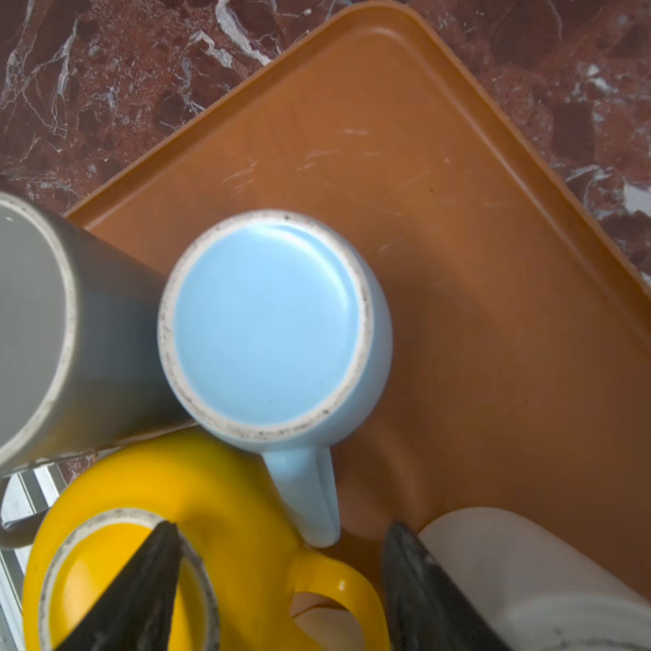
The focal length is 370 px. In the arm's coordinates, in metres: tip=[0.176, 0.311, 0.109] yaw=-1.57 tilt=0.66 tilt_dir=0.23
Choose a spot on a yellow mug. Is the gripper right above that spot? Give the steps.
Yellow mug: at (220, 495)
Spot straight below the gripper: (284, 511)
Error right in the image: about -0.017 m
Error up in the image: about 0.007 m
Image right, in the arm's axes = (cos(yaw), sin(yaw)) = (cos(-1.57), sin(-1.57)) = (0.001, -1.000)
Image up, in the arm's axes = (-sin(yaw), cos(yaw)) = (1.000, 0.001)
Move = error right * image right + error up * image up = -0.017 * (0.001, -1.000) + 0.007 * (1.000, 0.001) = (0.007, 0.017) m
Goal = tip + move = (0.176, 0.311) + (0.007, 0.017) = (0.183, 0.328) m
Length of the move = sqrt(0.007^2 + 0.017^2) = 0.018 m
Lined up (within 0.02 m)? 0.018 < 0.02, so yes
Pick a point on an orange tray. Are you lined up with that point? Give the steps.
Orange tray: at (502, 281)
Spot straight below the gripper: (284, 511)
Error right in the image: about 0.101 m
Error up in the image: about 0.087 m
Image right, in the arm's axes = (cos(yaw), sin(yaw)) = (cos(-1.57), sin(-1.57)) = (0.001, -1.000)
Image up, in the arm's axes = (-sin(yaw), cos(yaw)) = (1.000, 0.001)
Move = error right * image right + error up * image up = 0.101 * (0.001, -1.000) + 0.087 * (1.000, 0.001) = (0.087, -0.101) m
Goal = tip + move = (0.176, 0.311) + (0.087, -0.101) = (0.263, 0.210) m
Length of the move = sqrt(0.087^2 + (-0.101)^2) = 0.133 m
Lined up (within 0.02 m)? 0.133 >= 0.02, so no
